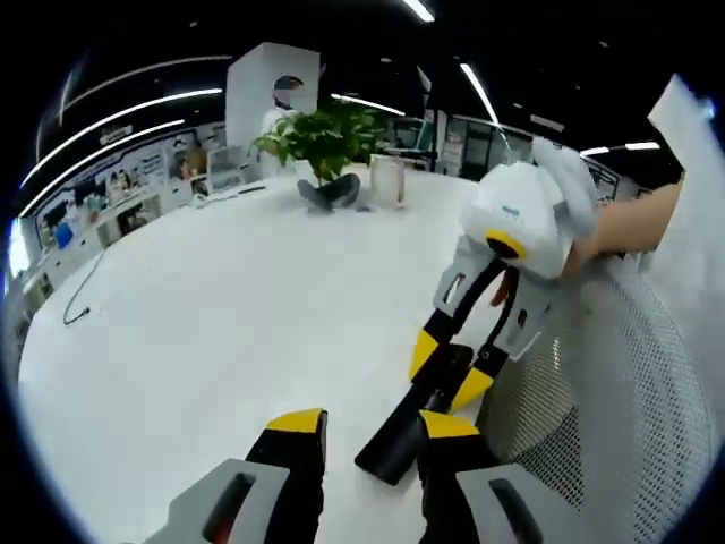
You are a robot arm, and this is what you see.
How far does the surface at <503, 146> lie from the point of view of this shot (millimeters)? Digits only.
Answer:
4531
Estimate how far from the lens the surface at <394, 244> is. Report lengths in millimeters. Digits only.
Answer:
449
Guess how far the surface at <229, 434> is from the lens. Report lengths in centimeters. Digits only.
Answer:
15.0
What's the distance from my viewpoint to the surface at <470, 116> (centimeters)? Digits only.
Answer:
439.7
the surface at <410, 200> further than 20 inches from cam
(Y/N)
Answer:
Y.
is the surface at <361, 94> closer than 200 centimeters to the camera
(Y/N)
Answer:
N.
